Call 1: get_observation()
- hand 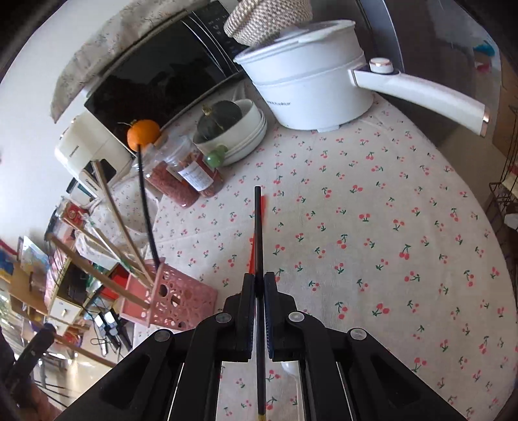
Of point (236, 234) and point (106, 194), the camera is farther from point (236, 234).
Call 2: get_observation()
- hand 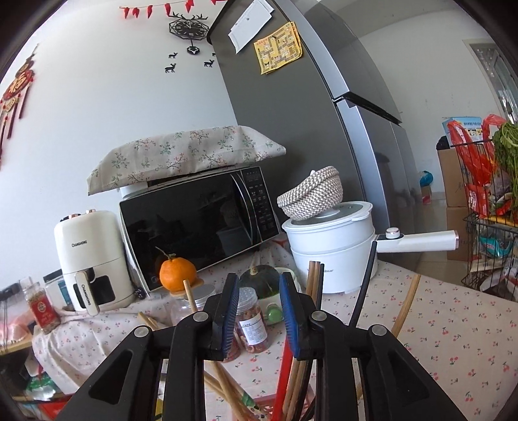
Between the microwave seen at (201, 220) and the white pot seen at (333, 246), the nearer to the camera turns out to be the white pot.
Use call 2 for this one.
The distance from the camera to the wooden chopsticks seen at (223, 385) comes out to 12.1 cm.
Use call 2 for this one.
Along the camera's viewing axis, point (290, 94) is 62.8 cm out.
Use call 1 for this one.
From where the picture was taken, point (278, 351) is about 6.8 cm away.
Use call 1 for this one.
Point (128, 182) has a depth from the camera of 51.5 cm.
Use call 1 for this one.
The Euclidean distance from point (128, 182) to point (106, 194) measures 50.0 cm.
